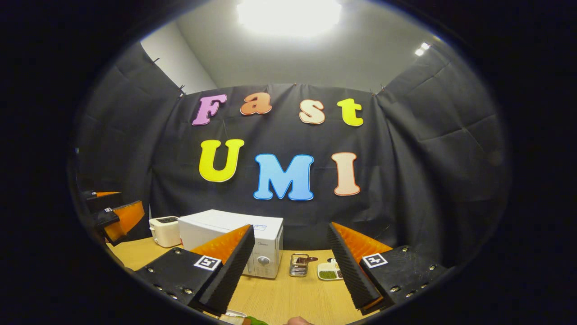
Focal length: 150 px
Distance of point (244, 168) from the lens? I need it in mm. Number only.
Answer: 854
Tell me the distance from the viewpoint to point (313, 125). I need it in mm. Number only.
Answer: 938
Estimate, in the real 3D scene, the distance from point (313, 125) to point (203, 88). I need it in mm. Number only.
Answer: 2285
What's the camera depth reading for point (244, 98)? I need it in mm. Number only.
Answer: 983
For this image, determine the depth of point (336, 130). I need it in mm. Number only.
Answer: 932
